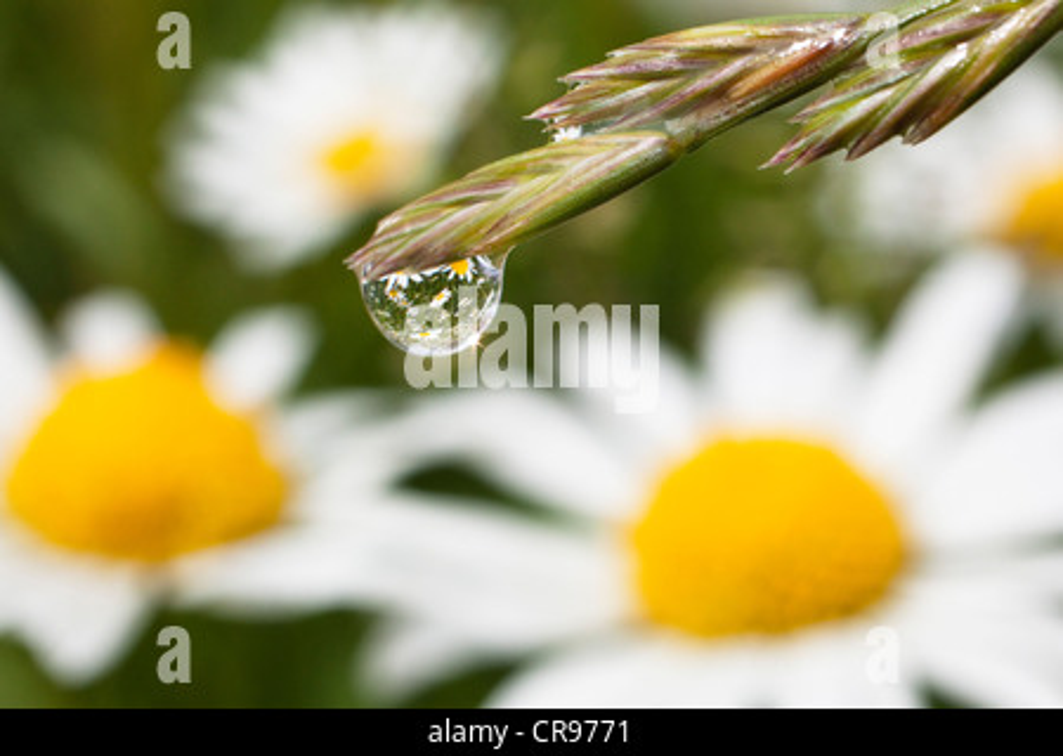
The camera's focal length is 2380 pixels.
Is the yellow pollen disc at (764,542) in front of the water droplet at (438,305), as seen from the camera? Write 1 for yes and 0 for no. 0
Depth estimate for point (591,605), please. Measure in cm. 12.8 centimeters.
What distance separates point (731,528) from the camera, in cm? 12.6 centimeters.
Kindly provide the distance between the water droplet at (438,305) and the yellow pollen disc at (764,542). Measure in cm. 5.8 centimeters.
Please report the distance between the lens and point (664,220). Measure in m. 0.160 meters.
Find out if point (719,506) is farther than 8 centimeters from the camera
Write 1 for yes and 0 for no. 1
